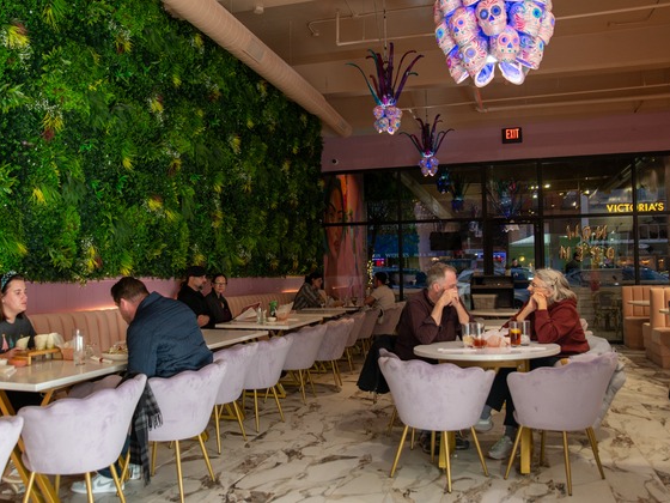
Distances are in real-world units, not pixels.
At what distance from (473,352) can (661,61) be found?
6764 mm

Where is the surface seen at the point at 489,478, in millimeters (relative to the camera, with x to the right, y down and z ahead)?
(1043, 1534, 4667)

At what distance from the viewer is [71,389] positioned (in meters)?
4.87

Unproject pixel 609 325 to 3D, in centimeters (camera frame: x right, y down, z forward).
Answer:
(515, 139, 1315)

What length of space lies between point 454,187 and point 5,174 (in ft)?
32.9

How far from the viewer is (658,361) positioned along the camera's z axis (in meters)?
10.1

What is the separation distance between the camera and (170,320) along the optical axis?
430cm

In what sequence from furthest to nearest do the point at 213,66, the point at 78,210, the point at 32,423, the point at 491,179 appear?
the point at 491,179
the point at 213,66
the point at 78,210
the point at 32,423

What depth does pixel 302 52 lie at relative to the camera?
1022 cm

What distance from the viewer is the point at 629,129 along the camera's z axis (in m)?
13.0

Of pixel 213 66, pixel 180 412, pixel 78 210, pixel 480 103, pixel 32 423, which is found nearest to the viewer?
pixel 32 423

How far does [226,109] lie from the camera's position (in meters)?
8.98

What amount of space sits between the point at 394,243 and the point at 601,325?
4187 mm

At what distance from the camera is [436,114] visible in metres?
13.1

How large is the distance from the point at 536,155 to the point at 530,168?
289 mm

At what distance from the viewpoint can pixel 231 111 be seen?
29.9 feet

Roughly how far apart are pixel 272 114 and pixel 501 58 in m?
6.91

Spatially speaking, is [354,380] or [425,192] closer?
[354,380]

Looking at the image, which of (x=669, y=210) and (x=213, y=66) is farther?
(x=669, y=210)

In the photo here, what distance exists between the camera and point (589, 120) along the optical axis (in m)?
13.1

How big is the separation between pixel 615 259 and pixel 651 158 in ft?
6.42

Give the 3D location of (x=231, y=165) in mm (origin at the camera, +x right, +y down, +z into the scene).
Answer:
(-1417, -1170, 9171)

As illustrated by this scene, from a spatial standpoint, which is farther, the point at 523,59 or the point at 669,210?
the point at 669,210
